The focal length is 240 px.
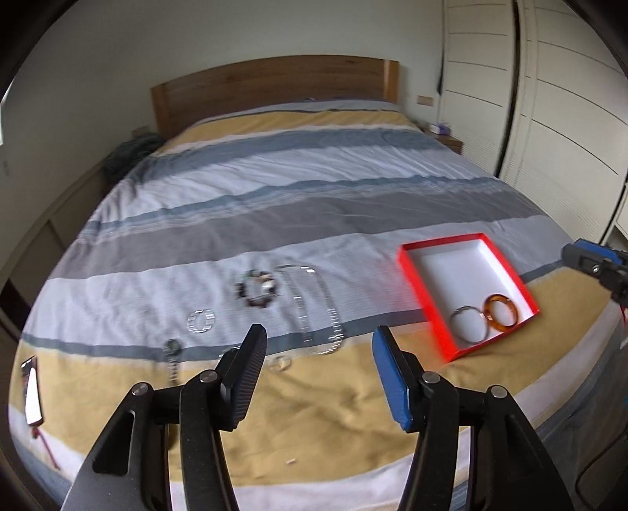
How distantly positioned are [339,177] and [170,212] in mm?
496

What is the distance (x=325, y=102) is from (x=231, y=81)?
2.254ft

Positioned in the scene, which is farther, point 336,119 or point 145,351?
point 336,119

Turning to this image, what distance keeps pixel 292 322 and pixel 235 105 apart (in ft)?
5.526

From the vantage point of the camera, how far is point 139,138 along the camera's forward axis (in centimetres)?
125.9

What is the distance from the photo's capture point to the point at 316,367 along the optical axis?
0.282 metres

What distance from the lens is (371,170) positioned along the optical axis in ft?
2.308

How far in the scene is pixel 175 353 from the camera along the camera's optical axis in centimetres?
28.9

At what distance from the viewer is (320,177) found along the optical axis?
663 mm

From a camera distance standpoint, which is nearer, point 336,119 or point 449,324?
point 449,324

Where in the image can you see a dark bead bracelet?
[257,290]

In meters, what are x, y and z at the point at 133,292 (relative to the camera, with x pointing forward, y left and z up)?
(0.361, 0.355, -0.047)

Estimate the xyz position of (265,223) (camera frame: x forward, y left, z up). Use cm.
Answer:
(50.1, 11.5, 9.4)

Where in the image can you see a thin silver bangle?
(469, 329)

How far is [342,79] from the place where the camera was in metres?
1.374

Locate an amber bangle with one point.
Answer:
[502, 310]

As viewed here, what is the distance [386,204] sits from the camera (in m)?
0.552

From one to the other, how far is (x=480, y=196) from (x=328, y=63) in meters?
1.471

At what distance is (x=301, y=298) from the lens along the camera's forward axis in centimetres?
35.7

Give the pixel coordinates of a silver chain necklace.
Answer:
(316, 310)

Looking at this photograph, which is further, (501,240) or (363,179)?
(363,179)
